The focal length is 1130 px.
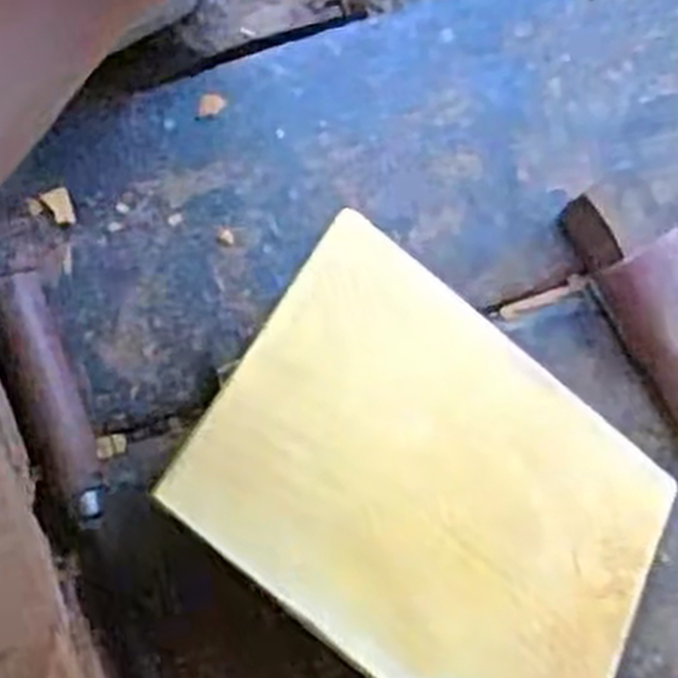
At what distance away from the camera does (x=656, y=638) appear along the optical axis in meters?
0.67

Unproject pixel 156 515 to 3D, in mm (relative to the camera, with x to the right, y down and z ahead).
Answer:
(-102, 96, 634)

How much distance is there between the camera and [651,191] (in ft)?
2.14

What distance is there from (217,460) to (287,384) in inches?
2.04

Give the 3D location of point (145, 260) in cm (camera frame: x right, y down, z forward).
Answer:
(-11.3, -4.6, 65.1)

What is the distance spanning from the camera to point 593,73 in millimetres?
706

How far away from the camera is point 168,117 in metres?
0.67

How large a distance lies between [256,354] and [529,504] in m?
0.17

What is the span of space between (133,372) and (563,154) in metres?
0.29

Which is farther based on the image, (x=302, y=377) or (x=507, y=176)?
(x=507, y=176)

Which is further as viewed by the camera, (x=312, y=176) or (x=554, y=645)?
(x=312, y=176)

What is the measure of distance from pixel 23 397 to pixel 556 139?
351 millimetres

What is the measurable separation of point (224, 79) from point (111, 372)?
19.2cm

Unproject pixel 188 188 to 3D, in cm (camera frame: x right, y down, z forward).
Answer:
(-8.9, -8.9, 66.1)

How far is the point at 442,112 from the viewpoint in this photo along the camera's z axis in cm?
68.9

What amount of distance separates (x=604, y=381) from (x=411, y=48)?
0.754ft

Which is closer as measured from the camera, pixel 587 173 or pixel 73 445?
pixel 73 445

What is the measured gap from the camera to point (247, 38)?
28.43 inches

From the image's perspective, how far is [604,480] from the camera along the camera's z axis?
24.83 inches

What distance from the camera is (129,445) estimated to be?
641mm

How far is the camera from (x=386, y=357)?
59.4 centimetres
